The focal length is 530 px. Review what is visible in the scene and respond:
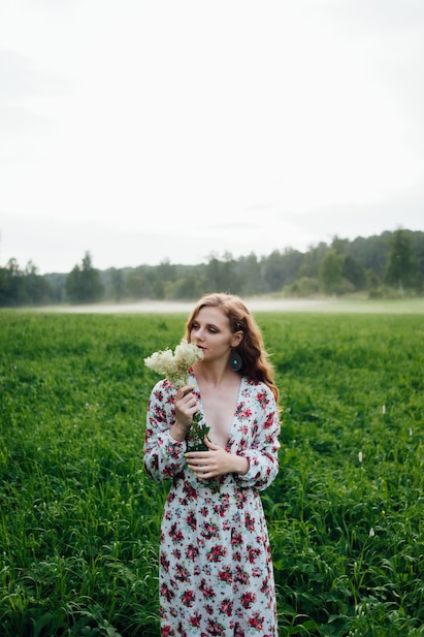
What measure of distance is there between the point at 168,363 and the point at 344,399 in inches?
243

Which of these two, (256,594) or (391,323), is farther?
(391,323)

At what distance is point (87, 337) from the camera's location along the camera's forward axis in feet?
40.9

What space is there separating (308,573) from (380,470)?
1.92 metres

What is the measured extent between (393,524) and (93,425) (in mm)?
3357

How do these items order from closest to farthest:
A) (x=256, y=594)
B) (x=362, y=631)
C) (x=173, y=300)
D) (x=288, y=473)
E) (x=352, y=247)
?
(x=256, y=594) → (x=362, y=631) → (x=288, y=473) → (x=173, y=300) → (x=352, y=247)

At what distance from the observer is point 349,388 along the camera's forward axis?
27.6 ft

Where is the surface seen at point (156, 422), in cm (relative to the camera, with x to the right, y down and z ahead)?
(-25, 47, 238)

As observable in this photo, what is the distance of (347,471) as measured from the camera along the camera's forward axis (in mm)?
4964

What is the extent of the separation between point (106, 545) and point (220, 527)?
1.60 m

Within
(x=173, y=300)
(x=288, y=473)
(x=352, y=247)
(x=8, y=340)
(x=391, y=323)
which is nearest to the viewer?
(x=288, y=473)

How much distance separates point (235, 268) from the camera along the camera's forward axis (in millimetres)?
44023

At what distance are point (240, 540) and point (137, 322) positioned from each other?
50.3 feet

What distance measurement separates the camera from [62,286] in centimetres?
2144

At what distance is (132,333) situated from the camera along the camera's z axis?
43.5ft

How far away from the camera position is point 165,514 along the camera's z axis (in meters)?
2.36

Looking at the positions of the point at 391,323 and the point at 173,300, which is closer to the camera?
the point at 391,323

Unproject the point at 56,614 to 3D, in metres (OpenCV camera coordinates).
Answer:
(-0.82, 1.56, 2.78)

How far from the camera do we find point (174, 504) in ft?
7.61

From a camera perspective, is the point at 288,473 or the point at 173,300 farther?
the point at 173,300

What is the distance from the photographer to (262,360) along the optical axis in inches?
101

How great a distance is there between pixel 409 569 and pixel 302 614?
3.03 ft

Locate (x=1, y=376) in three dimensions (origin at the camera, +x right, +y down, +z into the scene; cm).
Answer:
(-331, 91, 826)
